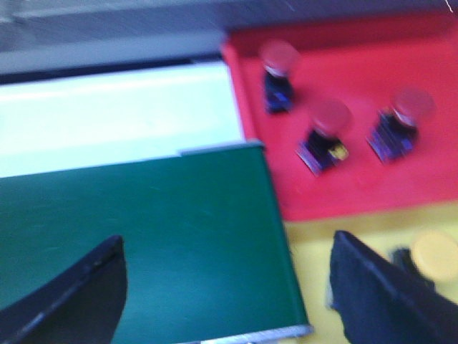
fingertip distance (the red plastic tray @ (356, 60)) (centimetres) = 42
TCP lateral offset to the round red-capped push button @ (279, 55) (centimetres) = right: 5
remaining gripper advance to the yellow button @ (433, 249) (centimetres) = 13
